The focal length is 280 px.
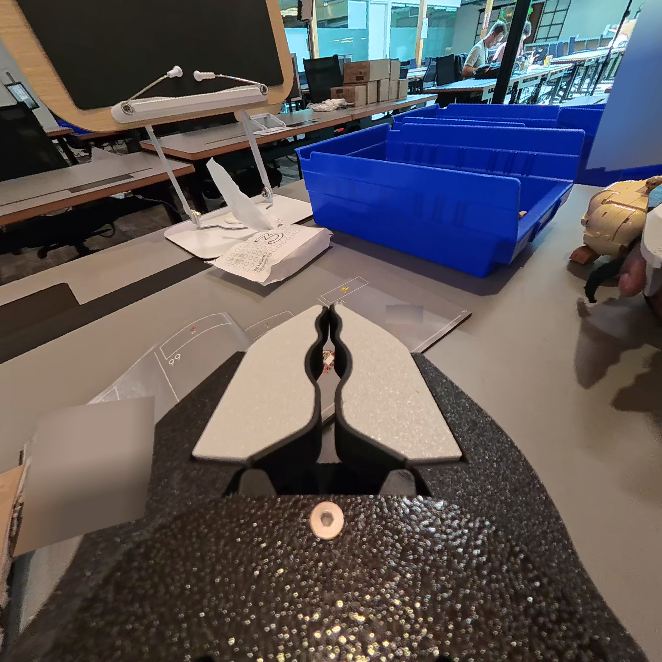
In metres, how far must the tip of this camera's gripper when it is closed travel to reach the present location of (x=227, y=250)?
0.304

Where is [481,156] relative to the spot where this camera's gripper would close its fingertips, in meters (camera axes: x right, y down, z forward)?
(0.218, -0.242, 0.259)

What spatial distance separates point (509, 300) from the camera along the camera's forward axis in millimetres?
273

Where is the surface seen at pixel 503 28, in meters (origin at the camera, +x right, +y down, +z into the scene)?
(2.201, -3.866, 3.549)

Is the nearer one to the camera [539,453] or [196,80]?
[539,453]

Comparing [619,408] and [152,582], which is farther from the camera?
[619,408]

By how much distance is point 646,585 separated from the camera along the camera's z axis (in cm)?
12.4

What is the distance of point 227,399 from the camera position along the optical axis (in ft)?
0.253

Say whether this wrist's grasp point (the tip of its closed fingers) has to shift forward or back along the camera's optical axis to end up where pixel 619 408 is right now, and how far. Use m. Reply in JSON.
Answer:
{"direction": "forward", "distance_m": 0.041}

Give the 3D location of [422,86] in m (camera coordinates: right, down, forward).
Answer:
(1.474, -3.934, 4.473)

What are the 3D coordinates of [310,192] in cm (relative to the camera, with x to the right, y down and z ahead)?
(-3.0, -20.1, 40.3)

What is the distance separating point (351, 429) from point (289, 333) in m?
0.047

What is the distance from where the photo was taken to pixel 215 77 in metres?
0.387

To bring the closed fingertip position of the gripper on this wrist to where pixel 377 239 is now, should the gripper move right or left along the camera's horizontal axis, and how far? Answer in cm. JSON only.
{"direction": "right", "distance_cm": 6.2}

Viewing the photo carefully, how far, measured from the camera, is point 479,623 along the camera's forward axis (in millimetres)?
38

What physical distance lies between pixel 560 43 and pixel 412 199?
695.1cm

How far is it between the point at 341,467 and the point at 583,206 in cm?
51.9

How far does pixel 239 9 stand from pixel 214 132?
178.1cm

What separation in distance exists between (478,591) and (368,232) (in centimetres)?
37.6

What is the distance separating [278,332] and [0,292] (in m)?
0.480

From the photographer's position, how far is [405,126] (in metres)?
0.457

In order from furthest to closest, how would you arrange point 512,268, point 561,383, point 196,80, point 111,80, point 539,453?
point 196,80 > point 111,80 > point 512,268 > point 561,383 > point 539,453

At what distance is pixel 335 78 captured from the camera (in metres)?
2.519

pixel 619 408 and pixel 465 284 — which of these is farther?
pixel 465 284

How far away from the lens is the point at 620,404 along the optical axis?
0.186 metres

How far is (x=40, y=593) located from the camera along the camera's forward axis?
135 millimetres

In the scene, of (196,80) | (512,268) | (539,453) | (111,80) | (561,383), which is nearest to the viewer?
(539,453)
